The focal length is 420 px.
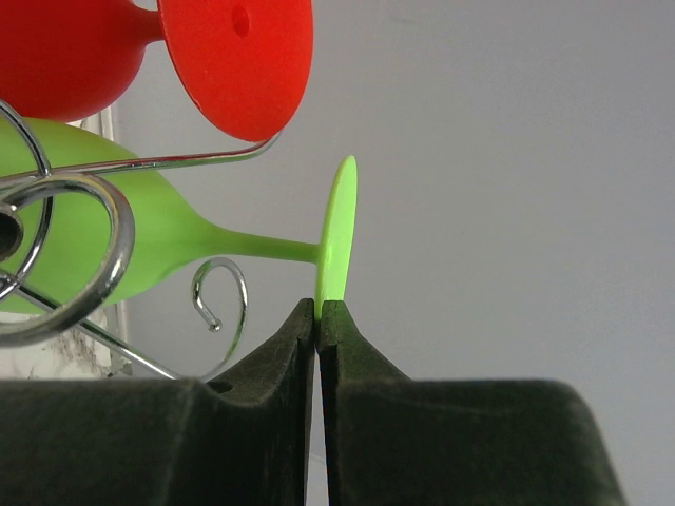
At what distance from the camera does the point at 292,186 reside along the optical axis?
1.473 ft

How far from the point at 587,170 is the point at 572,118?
1.79 inches

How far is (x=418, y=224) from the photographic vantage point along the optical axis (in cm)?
41.5

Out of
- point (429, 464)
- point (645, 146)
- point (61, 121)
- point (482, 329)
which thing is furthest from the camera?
point (482, 329)

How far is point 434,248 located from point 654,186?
0.19 meters

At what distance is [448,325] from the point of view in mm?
438

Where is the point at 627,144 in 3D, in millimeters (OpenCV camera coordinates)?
(232, -89, 331)

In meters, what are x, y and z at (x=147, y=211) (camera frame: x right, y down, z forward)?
(-0.070, -0.016, 0.151)

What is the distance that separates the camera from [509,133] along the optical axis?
14.17 inches

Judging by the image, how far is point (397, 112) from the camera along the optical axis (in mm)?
387

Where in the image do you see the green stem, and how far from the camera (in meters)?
(253, 249), 0.154 meters

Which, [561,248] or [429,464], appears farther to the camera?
[561,248]

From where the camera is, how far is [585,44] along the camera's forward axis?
1.052ft

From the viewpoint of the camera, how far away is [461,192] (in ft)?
1.28

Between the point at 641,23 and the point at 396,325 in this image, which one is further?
the point at 396,325

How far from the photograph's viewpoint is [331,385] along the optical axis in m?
0.08

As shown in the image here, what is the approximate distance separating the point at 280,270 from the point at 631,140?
0.36m

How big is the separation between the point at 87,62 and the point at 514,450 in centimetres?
18.9
